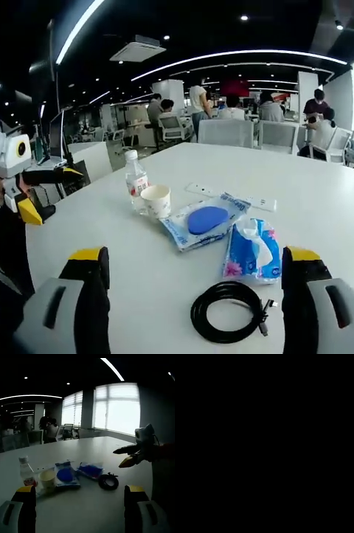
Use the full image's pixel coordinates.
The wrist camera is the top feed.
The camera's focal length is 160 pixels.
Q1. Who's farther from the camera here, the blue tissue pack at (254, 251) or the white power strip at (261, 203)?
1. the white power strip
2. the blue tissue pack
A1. 1.

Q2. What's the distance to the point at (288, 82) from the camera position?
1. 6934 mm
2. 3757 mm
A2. 2.

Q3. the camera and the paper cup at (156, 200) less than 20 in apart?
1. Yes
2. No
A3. 1.

